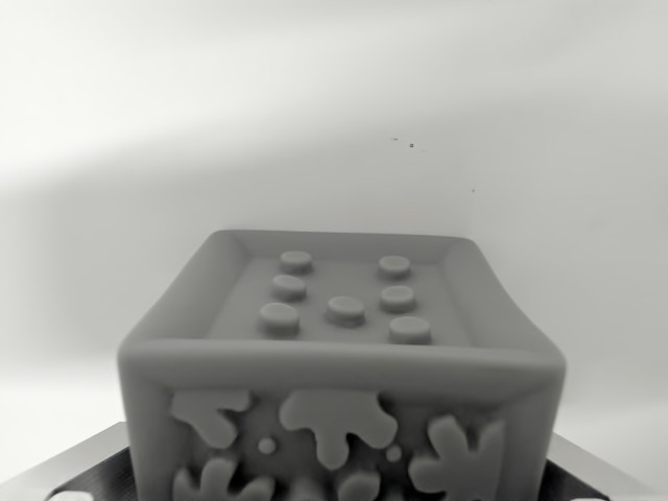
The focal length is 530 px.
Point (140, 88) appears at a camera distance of 106 mm.
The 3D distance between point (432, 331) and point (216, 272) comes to 39 mm.
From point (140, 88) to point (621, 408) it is 129 mm.
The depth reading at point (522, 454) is 74 mm.
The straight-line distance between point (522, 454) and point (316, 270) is 44 mm.
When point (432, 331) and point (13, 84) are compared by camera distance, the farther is point (13, 84).
